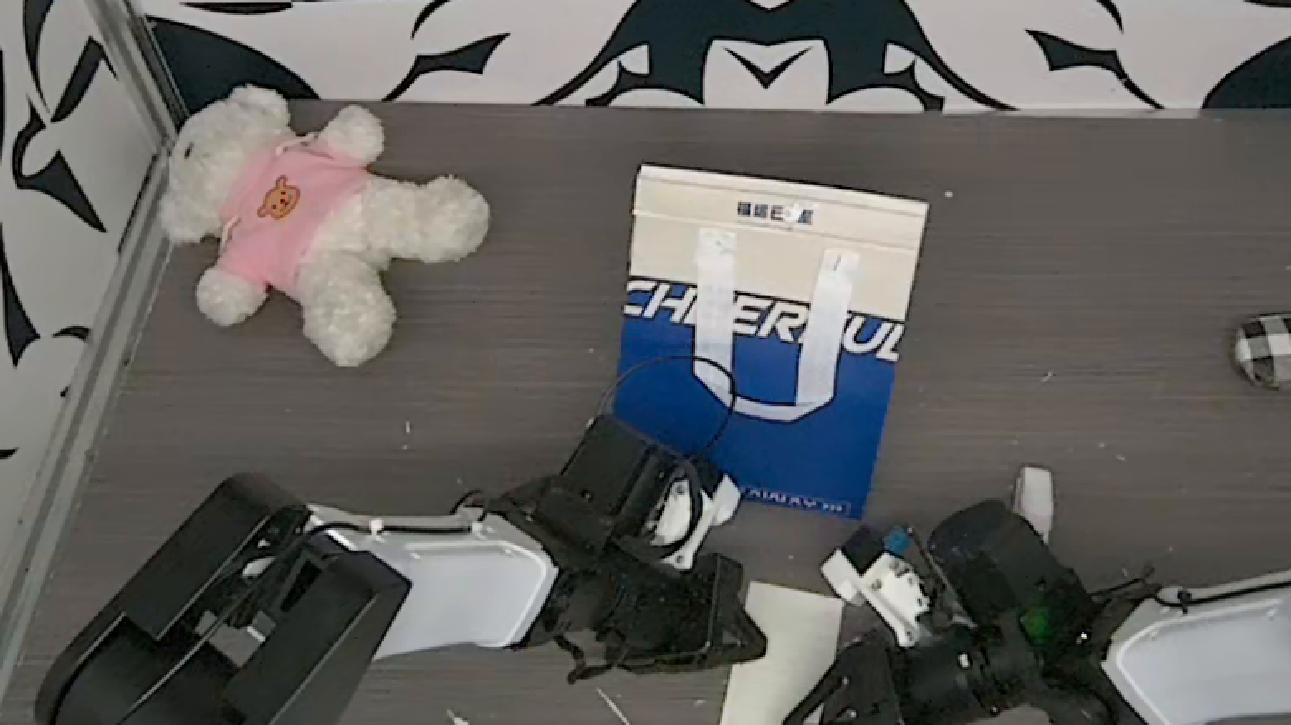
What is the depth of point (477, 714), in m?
0.872
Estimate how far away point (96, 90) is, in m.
1.143
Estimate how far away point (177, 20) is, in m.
1.170
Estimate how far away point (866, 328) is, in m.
0.855
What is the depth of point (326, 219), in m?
1.039
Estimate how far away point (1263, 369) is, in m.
1.014
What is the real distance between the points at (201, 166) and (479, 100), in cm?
28.2
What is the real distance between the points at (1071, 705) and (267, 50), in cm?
92.1
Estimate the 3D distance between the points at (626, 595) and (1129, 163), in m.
0.718
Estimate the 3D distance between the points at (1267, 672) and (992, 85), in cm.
76.7
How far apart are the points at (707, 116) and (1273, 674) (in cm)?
80.5
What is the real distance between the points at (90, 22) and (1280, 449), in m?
1.091
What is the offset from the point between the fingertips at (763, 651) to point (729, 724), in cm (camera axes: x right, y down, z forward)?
-2.5, 4.0, -3.1
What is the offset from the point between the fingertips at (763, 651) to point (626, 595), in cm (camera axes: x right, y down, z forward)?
-9.1, -6.8, -10.1
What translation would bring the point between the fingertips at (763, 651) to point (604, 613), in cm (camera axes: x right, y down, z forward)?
-10.4, -5.8, -10.6
